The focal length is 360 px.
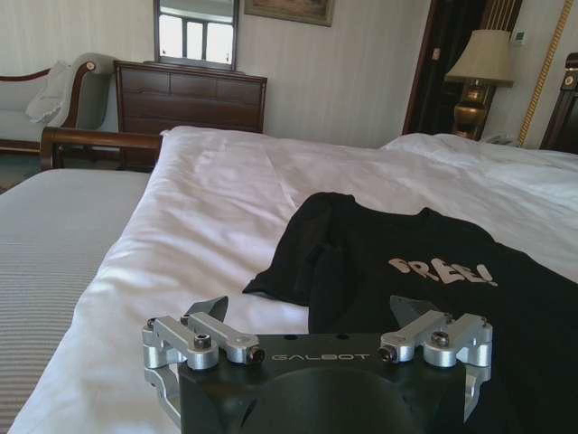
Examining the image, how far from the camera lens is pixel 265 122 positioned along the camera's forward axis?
11.393ft

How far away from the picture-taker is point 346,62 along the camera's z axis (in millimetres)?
3413

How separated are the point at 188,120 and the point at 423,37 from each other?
2.380m

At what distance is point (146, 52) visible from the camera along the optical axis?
304.9 cm

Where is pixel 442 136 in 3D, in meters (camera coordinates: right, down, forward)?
(0.773, -0.430, 1.789)

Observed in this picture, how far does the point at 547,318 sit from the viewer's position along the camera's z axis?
1.403 ft

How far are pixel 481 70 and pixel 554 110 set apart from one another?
0.490 metres

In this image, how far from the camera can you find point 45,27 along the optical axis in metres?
2.842

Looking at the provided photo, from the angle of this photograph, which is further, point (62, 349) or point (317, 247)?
point (317, 247)

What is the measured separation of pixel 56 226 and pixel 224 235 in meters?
0.593

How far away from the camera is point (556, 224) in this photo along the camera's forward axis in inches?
32.63

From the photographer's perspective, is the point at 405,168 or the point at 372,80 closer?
the point at 405,168

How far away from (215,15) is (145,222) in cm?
303.2

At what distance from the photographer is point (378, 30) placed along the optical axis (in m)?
3.357

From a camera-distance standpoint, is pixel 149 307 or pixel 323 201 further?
pixel 323 201

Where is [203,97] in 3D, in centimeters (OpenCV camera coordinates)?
(-68.6, -99.2, 282.2)

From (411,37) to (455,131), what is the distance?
143.0 cm

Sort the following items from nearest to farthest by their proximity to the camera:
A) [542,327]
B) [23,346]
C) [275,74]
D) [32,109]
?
1. [542,327]
2. [23,346]
3. [32,109]
4. [275,74]

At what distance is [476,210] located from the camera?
0.848m

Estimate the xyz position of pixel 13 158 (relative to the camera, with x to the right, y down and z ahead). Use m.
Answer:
(-2.237, -0.512, 2.854)

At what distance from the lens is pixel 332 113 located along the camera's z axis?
140.48 inches

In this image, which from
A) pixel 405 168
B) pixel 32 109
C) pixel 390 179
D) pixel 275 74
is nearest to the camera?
pixel 390 179

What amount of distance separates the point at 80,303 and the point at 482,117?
268.5cm
